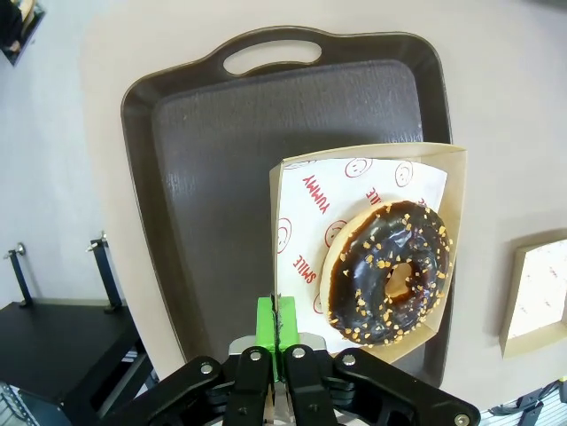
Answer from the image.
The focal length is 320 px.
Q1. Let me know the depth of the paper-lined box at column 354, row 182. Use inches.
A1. 6.0 inches

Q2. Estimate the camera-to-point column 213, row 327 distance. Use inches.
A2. 13.3 inches

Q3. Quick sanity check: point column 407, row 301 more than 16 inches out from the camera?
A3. No

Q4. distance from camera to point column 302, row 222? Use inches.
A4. 5.9 inches

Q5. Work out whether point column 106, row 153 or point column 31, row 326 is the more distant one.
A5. Point column 31, row 326

